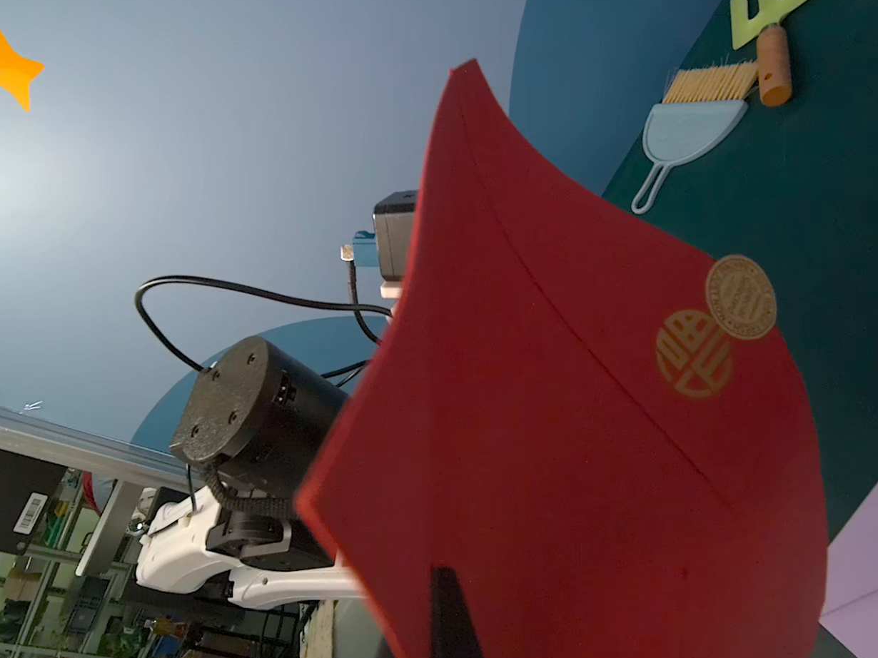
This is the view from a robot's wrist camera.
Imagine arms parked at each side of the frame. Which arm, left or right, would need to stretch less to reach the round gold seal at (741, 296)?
Right
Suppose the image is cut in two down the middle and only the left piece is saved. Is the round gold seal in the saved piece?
No
